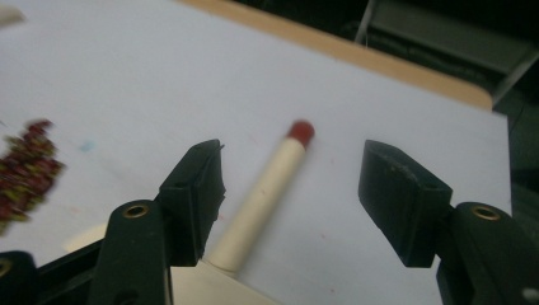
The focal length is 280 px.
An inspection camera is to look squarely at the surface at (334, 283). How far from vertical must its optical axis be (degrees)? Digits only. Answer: 0
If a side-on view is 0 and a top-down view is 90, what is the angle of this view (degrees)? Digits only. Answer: 49
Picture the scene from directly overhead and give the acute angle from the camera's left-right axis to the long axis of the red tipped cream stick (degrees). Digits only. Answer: 64
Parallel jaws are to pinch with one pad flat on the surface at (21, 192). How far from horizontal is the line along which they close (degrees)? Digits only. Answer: 85
